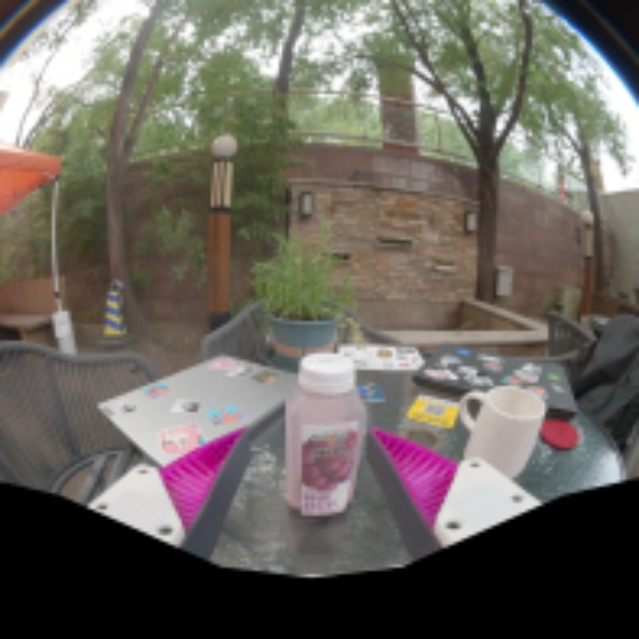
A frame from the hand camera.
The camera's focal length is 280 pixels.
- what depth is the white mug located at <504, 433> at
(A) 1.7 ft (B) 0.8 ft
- (B)
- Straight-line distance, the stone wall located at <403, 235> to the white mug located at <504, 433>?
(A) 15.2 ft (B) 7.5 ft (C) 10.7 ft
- (C)
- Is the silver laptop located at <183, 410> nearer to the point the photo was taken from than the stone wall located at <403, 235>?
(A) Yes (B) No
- (A)
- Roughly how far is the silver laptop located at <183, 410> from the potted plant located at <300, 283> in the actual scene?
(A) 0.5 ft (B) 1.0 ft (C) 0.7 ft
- (B)
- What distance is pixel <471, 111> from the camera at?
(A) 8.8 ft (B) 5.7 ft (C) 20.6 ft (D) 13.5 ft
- (A)
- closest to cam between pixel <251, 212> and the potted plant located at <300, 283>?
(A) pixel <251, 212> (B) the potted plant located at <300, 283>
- (B)
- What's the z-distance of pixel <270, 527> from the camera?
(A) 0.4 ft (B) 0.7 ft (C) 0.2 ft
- (B)
